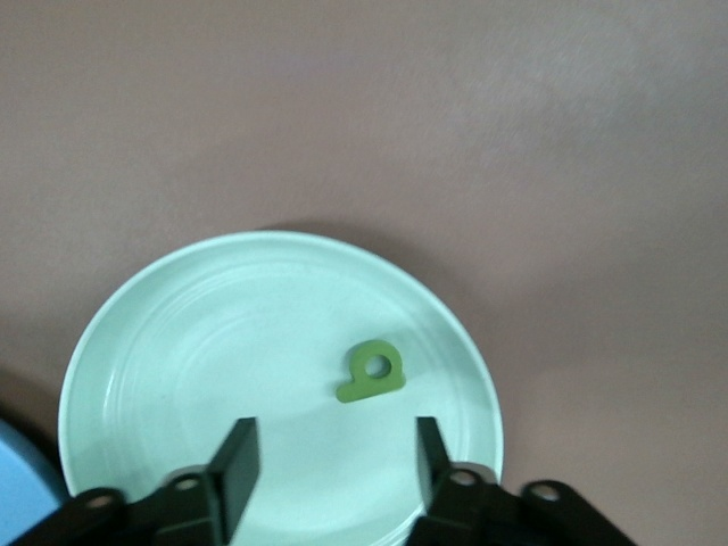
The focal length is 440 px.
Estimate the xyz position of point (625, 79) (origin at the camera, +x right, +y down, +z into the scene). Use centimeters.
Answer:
(12.5, -9.5, 21.2)

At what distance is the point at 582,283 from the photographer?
0.751ft

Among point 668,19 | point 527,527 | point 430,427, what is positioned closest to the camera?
point 527,527

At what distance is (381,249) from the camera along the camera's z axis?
0.227 metres

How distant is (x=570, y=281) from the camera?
9.01 inches

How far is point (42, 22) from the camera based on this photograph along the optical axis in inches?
8.07

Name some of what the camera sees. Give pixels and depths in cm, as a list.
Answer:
- green plate [172, 342]: 21.5 cm

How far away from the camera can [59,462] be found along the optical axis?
24.7cm

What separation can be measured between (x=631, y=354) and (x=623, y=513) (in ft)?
0.319

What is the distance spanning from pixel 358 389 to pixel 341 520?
0.254 ft

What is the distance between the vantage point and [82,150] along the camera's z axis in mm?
218

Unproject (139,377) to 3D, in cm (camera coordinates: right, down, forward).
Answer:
(-11.2, 5.1, 21.6)

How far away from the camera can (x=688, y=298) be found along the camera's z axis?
0.228 m

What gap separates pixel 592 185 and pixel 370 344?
0.449ft

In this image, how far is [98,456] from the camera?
21.1 centimetres

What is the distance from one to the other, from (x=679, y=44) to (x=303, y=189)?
0.194m

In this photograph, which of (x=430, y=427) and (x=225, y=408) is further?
(x=225, y=408)

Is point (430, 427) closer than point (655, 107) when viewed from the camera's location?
Yes
